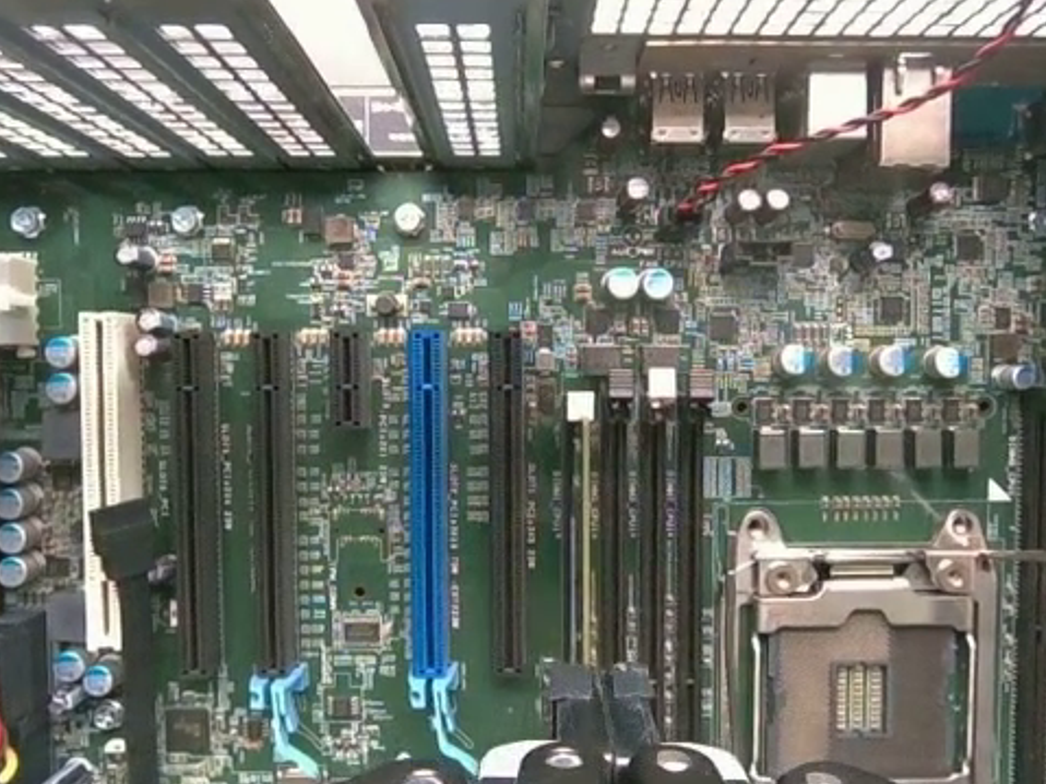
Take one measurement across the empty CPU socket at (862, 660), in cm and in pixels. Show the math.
True size ≈ 6.9 cm
Endpoints: (750, 660), (994, 660)
Size in the image = 994 − 750 = 244 px
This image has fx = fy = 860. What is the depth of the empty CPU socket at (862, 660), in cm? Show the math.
Distance = focal length × true size ÷ size in the image = 860 × 6.9 ÷ 244 = 24.3 cm
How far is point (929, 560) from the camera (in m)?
0.228
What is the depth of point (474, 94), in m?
0.166
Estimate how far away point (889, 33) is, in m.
0.189
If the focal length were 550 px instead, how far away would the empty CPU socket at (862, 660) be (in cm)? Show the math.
Distance = focal length × true size ÷ size in the image = 550 × 6.9 ÷ 244 = 15.6 cm
